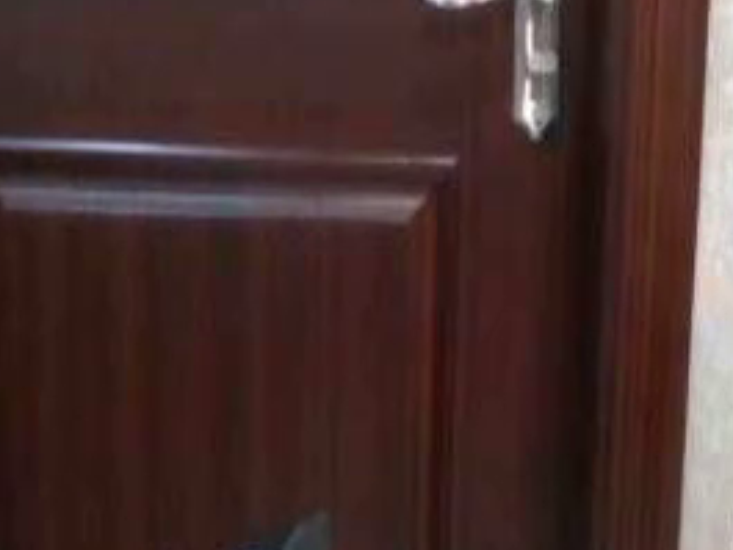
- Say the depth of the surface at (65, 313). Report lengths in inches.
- The surface at (65, 313) sits about 33.0 inches away.
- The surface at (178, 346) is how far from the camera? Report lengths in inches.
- The surface at (178, 346) sits about 33.1 inches away.
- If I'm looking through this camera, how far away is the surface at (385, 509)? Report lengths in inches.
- The depth is 33.7 inches.
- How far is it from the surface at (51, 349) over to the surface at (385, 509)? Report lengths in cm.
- That's roughly 31.7 centimeters.
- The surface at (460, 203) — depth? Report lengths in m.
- Looks like 0.811 meters.
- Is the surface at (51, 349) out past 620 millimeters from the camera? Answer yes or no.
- Yes
